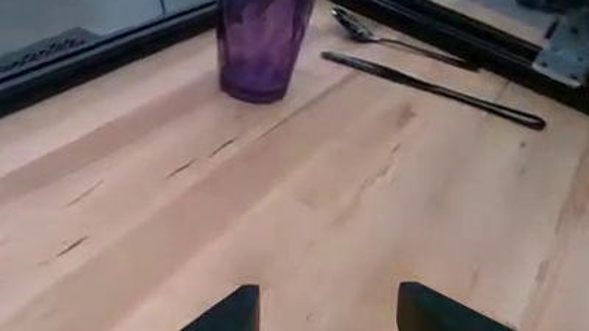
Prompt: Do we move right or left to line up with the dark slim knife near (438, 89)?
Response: right

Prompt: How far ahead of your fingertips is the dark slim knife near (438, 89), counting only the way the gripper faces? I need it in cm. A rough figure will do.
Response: 39

